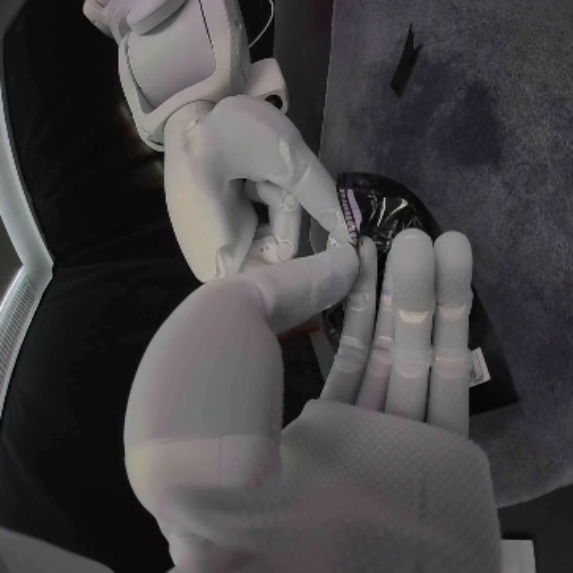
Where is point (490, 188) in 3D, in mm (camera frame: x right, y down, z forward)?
(89, -37, 64)

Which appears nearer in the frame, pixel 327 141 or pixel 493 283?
pixel 493 283

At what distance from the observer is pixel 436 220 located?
10.2 centimetres

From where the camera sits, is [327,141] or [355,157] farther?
[327,141]

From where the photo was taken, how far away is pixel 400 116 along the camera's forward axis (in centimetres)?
11.1

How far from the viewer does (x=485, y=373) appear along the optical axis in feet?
0.24

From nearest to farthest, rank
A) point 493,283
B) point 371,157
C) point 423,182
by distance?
point 493,283 < point 423,182 < point 371,157

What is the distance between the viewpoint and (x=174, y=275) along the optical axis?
0.94m

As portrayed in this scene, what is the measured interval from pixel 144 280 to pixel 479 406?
3.702ft

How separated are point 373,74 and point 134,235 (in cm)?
122.0

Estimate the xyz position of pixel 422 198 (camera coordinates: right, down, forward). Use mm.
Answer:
(80, -44, 109)

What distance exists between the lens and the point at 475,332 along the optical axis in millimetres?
80

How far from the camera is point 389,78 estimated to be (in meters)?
0.11

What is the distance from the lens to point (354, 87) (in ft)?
0.50

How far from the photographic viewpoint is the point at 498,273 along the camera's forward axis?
0.07m

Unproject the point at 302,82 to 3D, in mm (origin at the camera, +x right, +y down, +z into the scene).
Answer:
(19, -254, 279)

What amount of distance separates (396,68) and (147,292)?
1.05 meters

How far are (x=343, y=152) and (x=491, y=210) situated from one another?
15.4 cm

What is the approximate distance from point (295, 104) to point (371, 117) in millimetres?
245

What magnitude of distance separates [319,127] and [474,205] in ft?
0.72

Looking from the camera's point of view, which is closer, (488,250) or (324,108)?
(488,250)

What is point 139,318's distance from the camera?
80.3 centimetres

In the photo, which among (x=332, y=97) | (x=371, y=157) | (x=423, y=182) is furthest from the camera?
(x=332, y=97)
